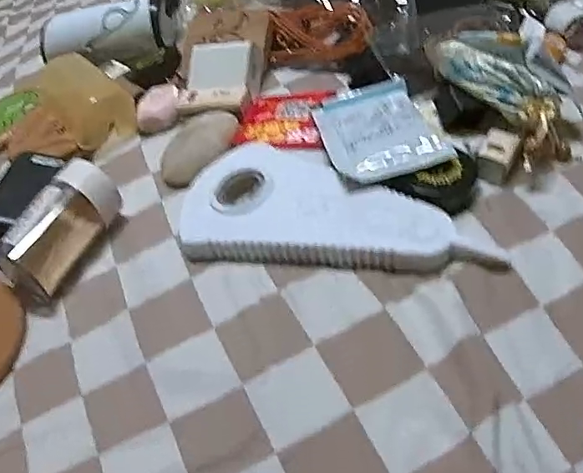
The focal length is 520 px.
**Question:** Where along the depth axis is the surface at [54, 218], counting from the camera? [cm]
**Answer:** 28.8

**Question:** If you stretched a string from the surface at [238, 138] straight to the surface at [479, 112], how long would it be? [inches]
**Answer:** 6.3

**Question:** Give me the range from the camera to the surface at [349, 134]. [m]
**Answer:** 0.316

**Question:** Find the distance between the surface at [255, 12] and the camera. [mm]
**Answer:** 407

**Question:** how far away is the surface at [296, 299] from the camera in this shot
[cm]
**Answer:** 26.0

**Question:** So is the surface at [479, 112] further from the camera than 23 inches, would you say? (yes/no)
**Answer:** no

